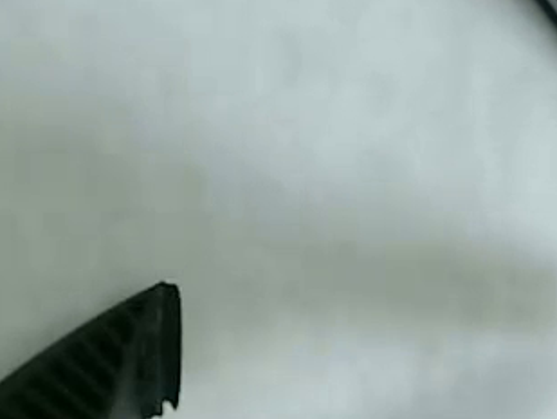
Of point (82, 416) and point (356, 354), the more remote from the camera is point (356, 354).
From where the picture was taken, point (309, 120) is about 125 millimetres away.
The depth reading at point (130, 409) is 111 millimetres.
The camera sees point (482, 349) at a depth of 137 millimetres.
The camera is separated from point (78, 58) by 119 millimetres.
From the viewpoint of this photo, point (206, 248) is 127 millimetres away.
